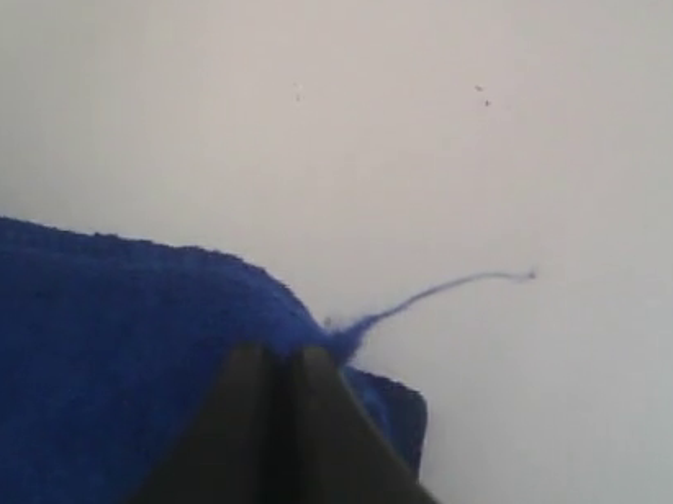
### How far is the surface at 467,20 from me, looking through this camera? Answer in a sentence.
The surface at 467,20 sits about 28.8 cm away.

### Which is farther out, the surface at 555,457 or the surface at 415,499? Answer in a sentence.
The surface at 555,457 is the farther one.

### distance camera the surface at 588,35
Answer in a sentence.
I'd estimate 29.0 cm.

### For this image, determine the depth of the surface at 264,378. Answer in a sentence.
I'd say 10.4 cm.

